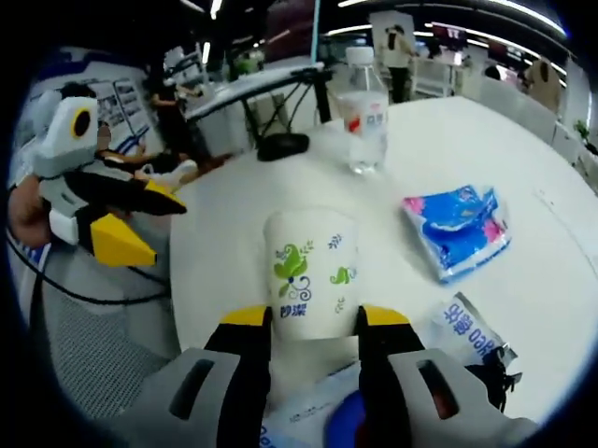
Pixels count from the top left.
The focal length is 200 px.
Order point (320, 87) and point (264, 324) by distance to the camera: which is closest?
point (264, 324)
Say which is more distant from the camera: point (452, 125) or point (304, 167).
point (452, 125)
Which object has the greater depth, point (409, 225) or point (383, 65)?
point (383, 65)
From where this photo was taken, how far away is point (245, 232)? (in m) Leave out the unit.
0.233
